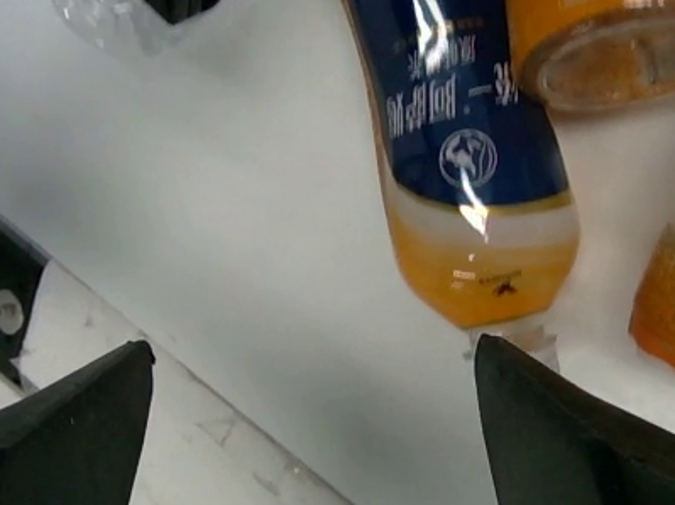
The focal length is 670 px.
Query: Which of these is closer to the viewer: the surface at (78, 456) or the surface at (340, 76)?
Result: surface at (78, 456)
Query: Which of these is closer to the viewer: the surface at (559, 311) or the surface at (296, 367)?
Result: surface at (559, 311)
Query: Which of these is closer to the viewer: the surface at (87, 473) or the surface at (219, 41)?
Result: surface at (87, 473)
